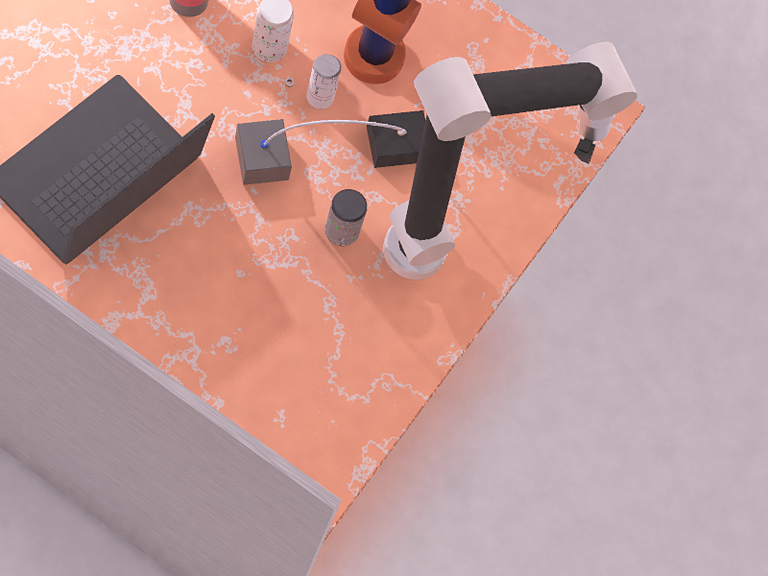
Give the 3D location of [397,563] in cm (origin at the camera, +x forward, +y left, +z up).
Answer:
(431.0, -2.9, -58.1)

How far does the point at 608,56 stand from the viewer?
11.185ft

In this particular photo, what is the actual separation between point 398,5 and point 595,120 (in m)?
0.463

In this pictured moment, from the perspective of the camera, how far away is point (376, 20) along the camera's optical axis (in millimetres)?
3767

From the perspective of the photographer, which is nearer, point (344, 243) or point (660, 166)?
point (344, 243)

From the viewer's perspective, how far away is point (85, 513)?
4258 mm

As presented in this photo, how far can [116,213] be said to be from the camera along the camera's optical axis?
3.691 meters

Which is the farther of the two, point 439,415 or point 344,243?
point 439,415

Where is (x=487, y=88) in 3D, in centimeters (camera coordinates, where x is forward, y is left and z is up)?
(321.7, -16.3, 31.4)

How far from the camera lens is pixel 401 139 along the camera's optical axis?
386.0 centimetres

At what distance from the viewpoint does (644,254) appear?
4.652m

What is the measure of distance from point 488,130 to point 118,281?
77.9 cm

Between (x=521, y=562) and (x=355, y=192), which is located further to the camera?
(x=521, y=562)

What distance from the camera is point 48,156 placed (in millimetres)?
3792

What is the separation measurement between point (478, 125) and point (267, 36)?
0.755 m

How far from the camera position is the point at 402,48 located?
12.960 feet

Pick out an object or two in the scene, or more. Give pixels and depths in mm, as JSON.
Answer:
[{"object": "jar", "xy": [273, 30], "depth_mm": 3816}, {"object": "laptop", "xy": [95, 167], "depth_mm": 3796}]

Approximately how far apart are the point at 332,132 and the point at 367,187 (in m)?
0.131
